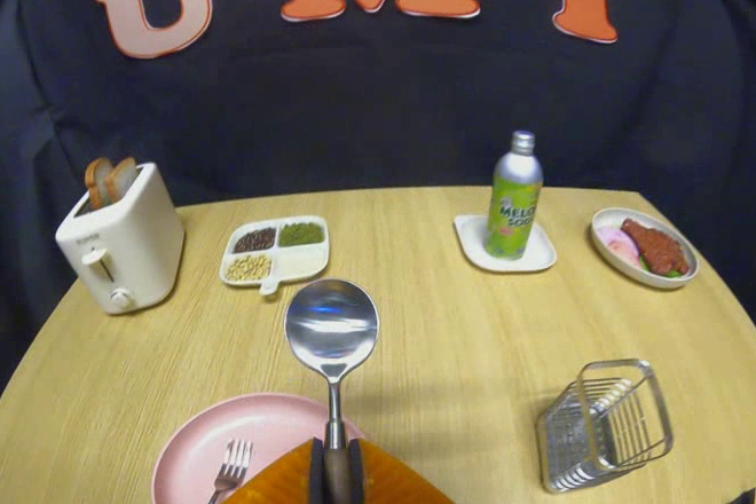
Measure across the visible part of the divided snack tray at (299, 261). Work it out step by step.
Physical size ≈ 16.3 cm
Edges: (221, 263), (329, 249)
Size in the image = √((329 − 221)² + (263 − 249)²) = 109 px
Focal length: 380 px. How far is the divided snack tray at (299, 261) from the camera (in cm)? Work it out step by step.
Distance from the camera = focal length × physical size / size in the image = 380 × 16.3 / 109 = 56.8 cm
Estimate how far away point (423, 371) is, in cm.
37.7
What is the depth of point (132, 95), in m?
0.651
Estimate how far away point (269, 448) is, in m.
0.317
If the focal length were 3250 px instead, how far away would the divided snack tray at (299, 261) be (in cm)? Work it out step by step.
Distance from the camera = focal length × physical size / size in the image = 3250 × 16.3 / 109 = 486.0 cm
